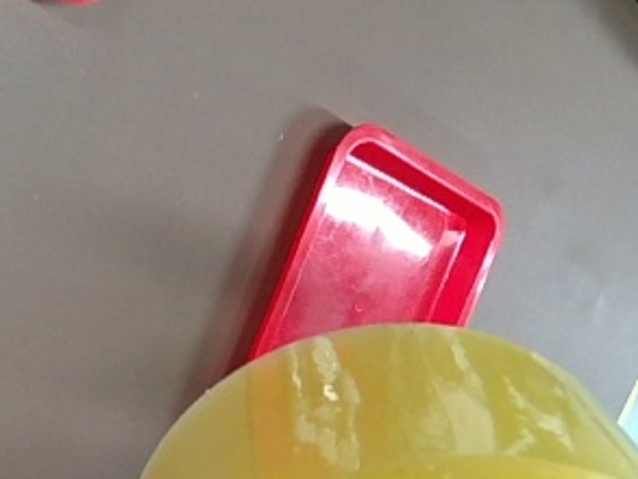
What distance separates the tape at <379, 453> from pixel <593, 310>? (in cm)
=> 110.5cm
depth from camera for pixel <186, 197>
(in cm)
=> 63.7cm
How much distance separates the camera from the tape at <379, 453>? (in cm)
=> 11.8cm
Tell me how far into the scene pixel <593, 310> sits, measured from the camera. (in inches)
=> 45.8in
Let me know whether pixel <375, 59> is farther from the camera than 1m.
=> no
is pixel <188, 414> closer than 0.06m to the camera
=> no
